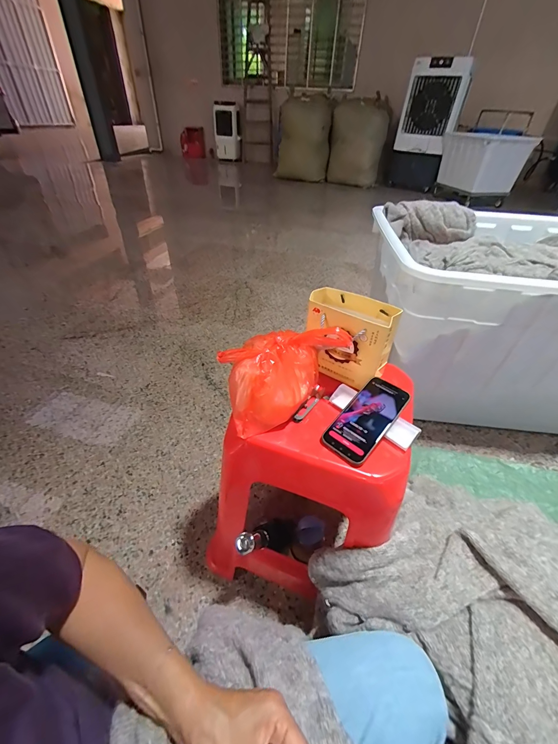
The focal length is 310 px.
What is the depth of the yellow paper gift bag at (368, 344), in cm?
59.7
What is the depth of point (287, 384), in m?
0.482
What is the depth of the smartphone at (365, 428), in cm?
51.4
